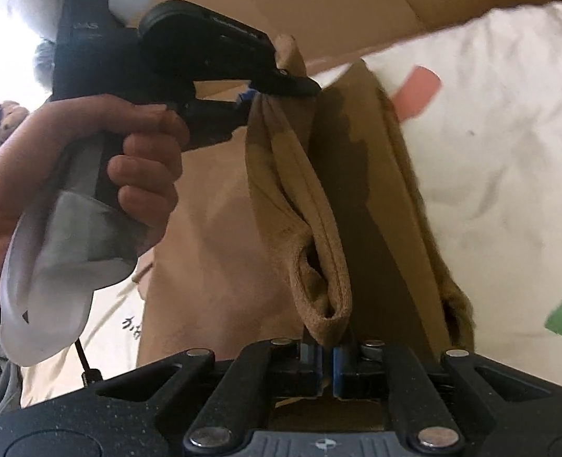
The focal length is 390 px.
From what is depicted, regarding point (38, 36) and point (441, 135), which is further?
point (38, 36)

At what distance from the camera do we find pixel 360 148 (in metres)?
0.273

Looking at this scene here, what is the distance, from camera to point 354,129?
0.946 ft

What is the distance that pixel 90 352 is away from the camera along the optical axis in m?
0.440

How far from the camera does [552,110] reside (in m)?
0.204

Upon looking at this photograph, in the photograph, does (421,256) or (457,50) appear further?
(457,50)

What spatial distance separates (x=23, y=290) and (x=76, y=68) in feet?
0.368

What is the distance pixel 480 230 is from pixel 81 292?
0.682ft

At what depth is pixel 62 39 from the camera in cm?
16.1

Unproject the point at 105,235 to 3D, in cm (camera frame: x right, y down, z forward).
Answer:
(-7.5, 0.3, 15.4)

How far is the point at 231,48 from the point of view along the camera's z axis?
0.214 m

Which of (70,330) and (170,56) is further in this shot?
(170,56)

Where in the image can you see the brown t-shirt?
(326,244)

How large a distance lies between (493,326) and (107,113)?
0.718ft

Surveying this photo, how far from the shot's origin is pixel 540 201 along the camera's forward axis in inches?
7.29

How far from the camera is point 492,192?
211 millimetres

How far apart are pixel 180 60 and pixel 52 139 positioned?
85 millimetres

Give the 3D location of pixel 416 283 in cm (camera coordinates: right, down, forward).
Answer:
(6.9, 2.8, 19.0)
